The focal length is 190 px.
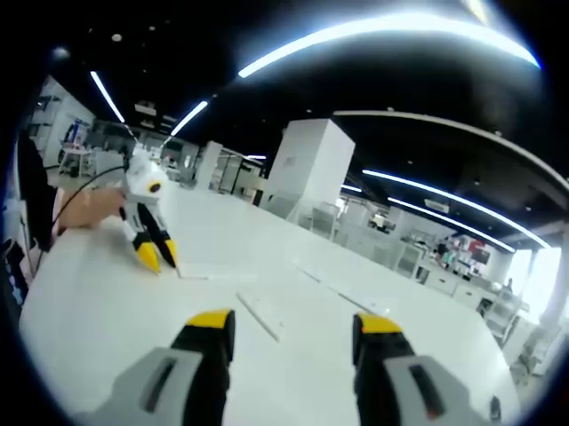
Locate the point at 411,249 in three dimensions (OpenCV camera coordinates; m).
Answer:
(1.215, 0.232, 1.616)

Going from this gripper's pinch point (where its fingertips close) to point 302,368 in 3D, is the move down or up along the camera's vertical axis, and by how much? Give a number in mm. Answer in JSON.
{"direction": "down", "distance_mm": 102}

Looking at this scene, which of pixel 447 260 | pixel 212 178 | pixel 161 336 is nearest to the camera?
pixel 161 336

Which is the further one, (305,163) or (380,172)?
(380,172)

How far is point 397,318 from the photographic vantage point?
1.085ft

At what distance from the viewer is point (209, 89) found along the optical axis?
254.5 cm

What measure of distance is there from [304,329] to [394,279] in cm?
57.9

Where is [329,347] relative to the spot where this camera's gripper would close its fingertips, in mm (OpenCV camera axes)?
(39, 106, 82)

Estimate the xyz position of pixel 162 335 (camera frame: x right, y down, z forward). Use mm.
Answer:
(-134, 113, 134)

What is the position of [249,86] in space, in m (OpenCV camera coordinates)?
(-0.713, -2.383, 2.446)

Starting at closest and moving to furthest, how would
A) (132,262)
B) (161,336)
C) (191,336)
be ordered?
1. (191,336)
2. (161,336)
3. (132,262)

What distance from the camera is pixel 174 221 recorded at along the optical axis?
0.495 metres

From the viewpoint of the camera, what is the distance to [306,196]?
2.742 metres

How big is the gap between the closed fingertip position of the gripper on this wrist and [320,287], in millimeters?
290

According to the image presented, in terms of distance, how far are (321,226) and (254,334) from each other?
7.492 ft

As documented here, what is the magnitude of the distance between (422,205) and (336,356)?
5.346 meters

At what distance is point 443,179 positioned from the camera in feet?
9.703

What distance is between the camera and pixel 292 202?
274.2 centimetres

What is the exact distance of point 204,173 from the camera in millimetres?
4976

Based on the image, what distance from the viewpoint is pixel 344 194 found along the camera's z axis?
15.851 feet

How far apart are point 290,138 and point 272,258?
10.151 feet

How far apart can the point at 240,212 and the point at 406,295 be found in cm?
90.7

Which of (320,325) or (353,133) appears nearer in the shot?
(320,325)

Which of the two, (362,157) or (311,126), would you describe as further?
(362,157)

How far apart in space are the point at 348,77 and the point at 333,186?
6.054 feet

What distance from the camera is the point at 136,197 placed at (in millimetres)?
223

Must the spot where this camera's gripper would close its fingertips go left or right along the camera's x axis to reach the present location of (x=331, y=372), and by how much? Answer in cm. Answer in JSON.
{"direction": "right", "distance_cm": 3.4}
